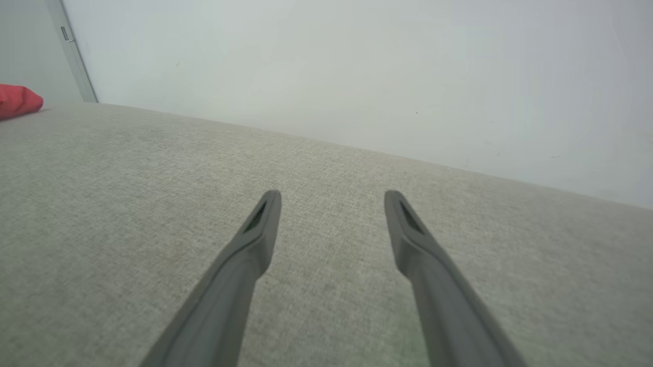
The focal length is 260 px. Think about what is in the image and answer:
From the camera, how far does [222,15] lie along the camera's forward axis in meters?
0.454

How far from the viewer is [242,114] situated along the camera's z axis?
53.1 centimetres

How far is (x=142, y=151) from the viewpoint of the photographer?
23.1 cm

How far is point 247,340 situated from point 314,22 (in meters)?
0.435

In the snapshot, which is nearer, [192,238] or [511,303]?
[511,303]

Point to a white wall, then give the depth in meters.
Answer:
(362,74), 0.408 meters

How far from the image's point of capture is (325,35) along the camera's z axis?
15.87 inches

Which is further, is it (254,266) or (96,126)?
(96,126)

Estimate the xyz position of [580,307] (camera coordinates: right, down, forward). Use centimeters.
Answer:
(11.5, 5.6, 11.1)

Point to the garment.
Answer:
(10, 100)

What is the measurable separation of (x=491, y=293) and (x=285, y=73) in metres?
0.444

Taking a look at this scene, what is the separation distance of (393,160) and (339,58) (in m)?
0.236

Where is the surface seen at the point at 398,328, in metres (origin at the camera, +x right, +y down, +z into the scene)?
(0.028, 0.057, 0.101)

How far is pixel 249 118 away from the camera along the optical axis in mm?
529

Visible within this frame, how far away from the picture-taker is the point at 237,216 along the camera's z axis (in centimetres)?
15.6

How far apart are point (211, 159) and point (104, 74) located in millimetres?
681

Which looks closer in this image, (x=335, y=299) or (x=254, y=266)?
(x=254, y=266)

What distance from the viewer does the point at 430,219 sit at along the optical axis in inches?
6.47

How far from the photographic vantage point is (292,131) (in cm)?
50.1
